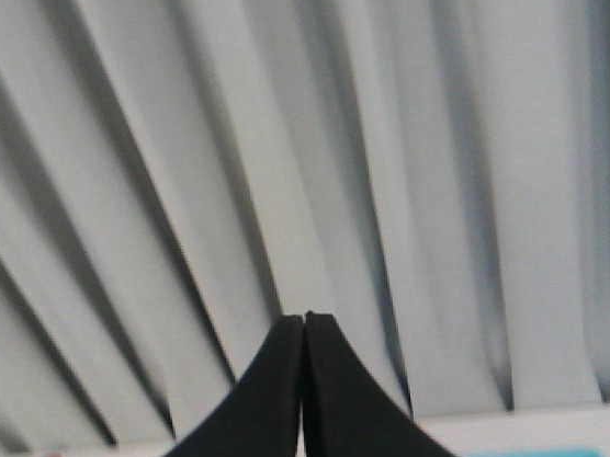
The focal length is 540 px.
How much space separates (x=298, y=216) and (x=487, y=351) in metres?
0.29

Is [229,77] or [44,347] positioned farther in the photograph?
[44,347]

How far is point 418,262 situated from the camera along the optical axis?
557 millimetres

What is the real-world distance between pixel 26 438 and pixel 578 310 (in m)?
0.76

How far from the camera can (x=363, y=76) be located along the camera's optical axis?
0.48 meters

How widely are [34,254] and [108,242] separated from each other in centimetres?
9.8

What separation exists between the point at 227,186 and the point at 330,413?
1.660ft

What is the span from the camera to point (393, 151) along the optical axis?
49.8 cm

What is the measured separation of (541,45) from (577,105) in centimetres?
6.9

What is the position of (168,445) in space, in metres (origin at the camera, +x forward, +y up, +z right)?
(0.762, -0.303, -0.191)

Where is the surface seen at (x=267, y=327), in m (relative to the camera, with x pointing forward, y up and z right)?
(0.639, -0.117, -0.045)

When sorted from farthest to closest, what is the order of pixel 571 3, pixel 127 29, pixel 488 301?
pixel 488 301 > pixel 127 29 > pixel 571 3

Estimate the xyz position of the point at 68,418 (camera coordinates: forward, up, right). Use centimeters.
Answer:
(76.1, -26.5, -33.0)

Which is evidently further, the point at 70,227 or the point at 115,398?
the point at 115,398

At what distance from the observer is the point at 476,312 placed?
614 mm

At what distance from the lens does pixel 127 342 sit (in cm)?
71.0

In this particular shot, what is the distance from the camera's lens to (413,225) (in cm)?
53.6

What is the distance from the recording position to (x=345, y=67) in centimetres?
51.0

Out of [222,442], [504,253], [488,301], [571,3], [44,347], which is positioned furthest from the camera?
[44,347]

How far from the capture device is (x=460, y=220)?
0.56 metres

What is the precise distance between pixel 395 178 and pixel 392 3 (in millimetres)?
152

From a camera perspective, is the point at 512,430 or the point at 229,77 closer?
the point at 229,77

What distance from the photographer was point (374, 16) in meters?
0.45
